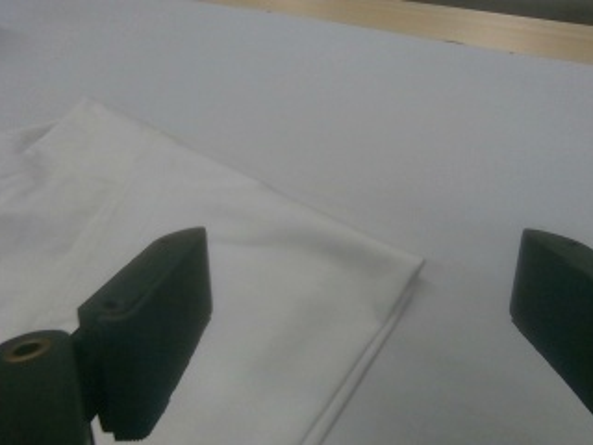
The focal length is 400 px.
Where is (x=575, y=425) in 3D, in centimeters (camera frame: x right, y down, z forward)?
(9.8, 7.1, 13.4)

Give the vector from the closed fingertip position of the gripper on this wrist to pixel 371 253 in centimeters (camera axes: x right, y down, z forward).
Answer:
(1.9, 0.8, 7.8)

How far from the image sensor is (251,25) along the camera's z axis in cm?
34.5

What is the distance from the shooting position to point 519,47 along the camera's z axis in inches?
11.89

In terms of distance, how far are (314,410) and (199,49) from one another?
28.9 centimetres

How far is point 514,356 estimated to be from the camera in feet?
0.496

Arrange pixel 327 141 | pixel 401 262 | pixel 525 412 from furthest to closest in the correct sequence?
1. pixel 327 141
2. pixel 401 262
3. pixel 525 412

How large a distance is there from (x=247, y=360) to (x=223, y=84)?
0.204m

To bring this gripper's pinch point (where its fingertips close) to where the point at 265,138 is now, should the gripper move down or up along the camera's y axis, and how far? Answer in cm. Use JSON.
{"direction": "up", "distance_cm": 5.8}

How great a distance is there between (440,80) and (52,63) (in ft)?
1.011

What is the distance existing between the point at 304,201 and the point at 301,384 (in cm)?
9.4

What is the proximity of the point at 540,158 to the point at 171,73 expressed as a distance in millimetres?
261

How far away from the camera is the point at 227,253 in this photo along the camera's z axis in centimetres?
20.1

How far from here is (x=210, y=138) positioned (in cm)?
25.7

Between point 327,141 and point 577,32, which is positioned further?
point 577,32

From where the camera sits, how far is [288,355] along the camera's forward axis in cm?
16.5

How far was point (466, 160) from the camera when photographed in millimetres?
217

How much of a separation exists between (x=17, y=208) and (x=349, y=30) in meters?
0.262

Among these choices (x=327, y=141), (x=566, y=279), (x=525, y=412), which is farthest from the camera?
(x=327, y=141)

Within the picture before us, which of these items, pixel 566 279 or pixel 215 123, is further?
pixel 215 123

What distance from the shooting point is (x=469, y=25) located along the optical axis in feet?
1.096

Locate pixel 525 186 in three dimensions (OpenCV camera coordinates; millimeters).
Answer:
(119, -19, 201)

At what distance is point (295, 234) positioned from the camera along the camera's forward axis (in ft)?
0.663

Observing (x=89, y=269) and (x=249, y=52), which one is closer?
(x=89, y=269)

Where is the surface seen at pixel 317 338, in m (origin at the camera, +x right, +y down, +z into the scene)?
(0.009, 0.048, 0.167)

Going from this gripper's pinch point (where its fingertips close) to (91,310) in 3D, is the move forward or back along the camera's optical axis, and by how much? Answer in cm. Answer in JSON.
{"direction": "back", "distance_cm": 4.4}

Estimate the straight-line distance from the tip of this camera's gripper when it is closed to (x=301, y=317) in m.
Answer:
0.073
